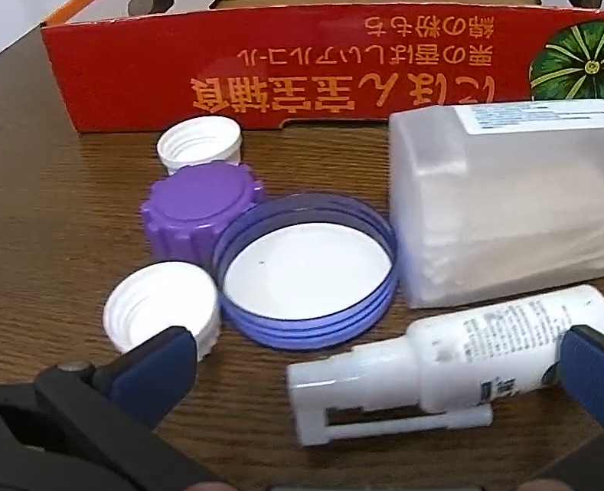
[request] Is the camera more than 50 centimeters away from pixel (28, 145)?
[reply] No
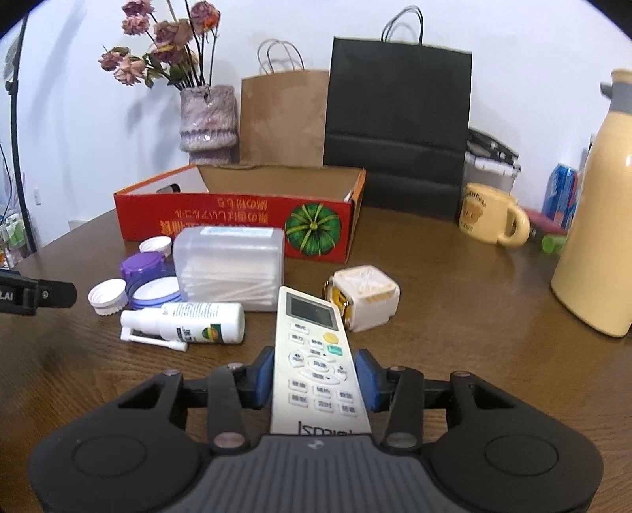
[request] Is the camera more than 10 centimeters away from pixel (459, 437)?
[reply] No
